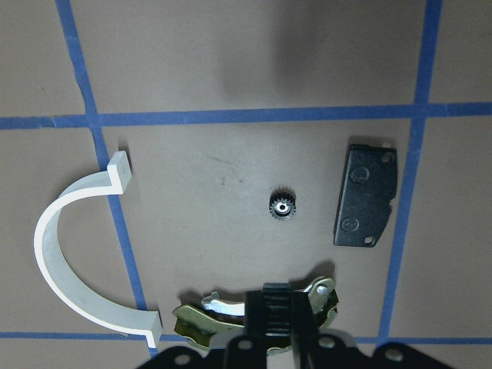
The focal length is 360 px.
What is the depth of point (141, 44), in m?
0.25
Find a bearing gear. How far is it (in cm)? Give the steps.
Pixel: (282, 201)
Endpoints: (282, 191), (282, 219)
Span in the image = 219 - 191 = 28 px
Actual span ≈ 2.3 cm
Depth = focal length * actual span / span in the image = 360 * 2.3 / 28 = 29.6 cm
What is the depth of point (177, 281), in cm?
34.1
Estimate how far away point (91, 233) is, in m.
0.32
